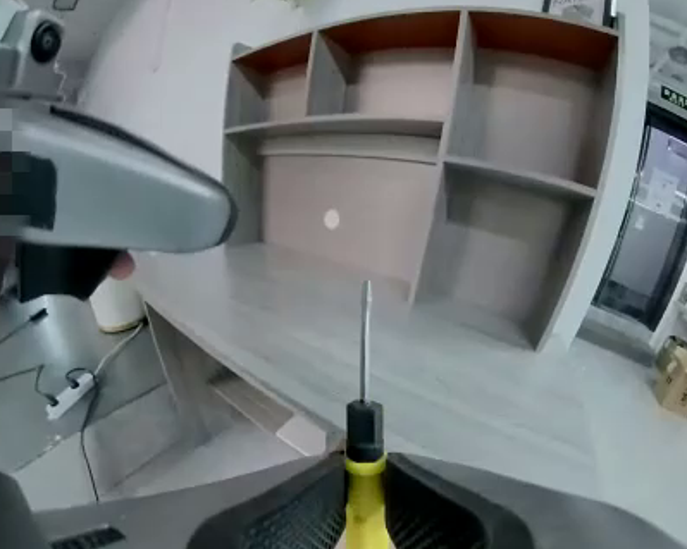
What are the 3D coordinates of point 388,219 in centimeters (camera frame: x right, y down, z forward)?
(10.8, -13.7, 63.5)

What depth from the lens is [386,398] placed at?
0.844 feet

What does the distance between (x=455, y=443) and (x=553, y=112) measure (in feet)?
1.958

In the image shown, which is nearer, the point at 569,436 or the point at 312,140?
the point at 569,436

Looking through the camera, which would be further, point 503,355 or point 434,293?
point 434,293

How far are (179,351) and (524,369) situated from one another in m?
0.832

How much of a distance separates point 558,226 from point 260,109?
33.92 inches

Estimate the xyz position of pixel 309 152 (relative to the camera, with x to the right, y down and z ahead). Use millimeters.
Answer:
(-98, -345, 720)

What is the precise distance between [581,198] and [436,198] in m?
0.250

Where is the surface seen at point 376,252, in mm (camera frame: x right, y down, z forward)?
(84, -59, 674)

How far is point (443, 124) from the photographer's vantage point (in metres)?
0.419

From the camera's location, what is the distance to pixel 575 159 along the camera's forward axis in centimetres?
37.9

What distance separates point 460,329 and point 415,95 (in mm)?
519

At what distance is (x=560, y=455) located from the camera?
18.0 centimetres

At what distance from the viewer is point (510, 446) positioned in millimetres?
196

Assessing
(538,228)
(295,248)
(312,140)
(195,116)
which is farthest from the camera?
(195,116)

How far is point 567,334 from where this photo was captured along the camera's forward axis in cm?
44.0

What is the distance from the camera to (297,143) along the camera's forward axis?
0.731 meters

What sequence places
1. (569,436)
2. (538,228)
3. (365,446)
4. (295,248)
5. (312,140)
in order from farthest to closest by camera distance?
(295,248), (312,140), (538,228), (569,436), (365,446)

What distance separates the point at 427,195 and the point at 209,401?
902mm

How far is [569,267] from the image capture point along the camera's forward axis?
1.125ft

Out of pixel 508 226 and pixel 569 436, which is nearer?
pixel 569 436

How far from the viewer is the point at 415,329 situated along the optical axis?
41.0 cm
